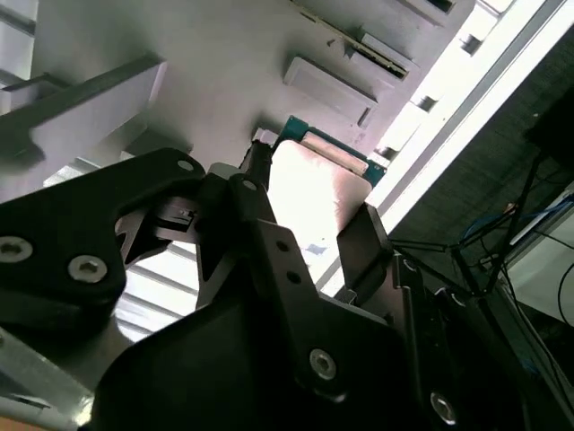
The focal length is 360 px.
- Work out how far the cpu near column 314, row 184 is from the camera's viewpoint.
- Looks like 0.146 metres.
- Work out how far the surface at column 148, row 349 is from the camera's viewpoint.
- Looks like 0.061 metres.
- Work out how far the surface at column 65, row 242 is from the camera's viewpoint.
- Looks like 0.068 metres.
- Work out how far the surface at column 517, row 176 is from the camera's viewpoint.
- Looks like 1.134 metres.
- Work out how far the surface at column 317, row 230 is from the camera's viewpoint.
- Looks like 0.159 metres.
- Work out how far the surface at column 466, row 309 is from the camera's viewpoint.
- Looks like 0.110 metres.
